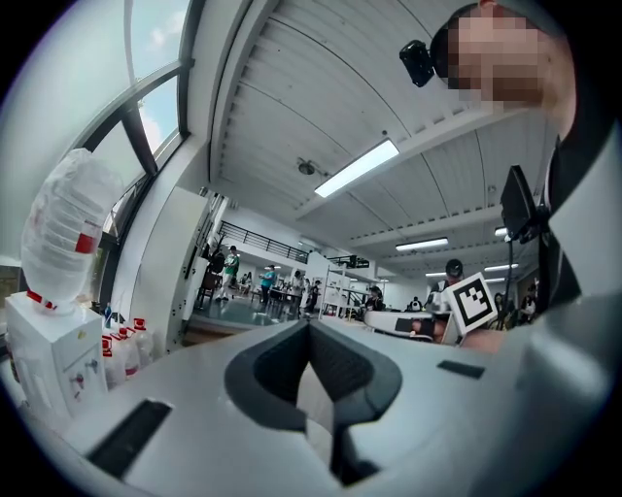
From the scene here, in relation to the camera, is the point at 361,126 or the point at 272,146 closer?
the point at 361,126

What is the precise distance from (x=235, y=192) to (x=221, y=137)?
1239 millimetres

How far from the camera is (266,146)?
5.684ft

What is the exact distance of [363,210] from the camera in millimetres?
2743

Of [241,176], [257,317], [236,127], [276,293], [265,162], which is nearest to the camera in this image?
[236,127]

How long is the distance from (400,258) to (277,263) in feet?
13.79

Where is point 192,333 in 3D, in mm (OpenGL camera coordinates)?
(-1741, -1265, -1676)

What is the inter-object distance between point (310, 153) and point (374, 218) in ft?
6.31

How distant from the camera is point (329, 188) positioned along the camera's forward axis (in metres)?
1.86

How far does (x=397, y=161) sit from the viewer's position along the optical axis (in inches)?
53.64

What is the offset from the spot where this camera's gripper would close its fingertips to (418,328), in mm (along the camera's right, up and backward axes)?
(137, -53, -45)

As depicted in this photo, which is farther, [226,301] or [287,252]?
[287,252]

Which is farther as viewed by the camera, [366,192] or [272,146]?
[366,192]

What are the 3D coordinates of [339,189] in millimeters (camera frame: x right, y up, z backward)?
(441, 869, -2031)

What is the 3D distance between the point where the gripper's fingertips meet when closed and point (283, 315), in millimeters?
4314

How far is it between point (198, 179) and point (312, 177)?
5.773 feet

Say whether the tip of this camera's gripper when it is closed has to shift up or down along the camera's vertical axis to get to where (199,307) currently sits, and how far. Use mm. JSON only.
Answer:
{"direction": "down", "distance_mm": 1126}

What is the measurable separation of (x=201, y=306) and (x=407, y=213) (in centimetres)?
446.5

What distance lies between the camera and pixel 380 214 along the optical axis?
274.2cm

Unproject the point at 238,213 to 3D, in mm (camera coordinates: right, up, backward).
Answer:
(-2653, 1360, -5119)

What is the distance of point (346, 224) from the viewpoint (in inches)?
135.64

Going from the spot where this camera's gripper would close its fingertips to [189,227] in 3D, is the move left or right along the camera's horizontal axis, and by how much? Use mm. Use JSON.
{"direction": "left", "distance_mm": 1202}

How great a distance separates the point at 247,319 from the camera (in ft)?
9.61

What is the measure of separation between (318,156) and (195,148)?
155.8 cm

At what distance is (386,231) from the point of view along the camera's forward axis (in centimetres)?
333.5

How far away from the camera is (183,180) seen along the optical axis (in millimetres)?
1286

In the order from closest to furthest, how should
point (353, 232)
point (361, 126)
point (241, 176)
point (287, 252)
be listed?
point (361, 126) → point (241, 176) → point (353, 232) → point (287, 252)
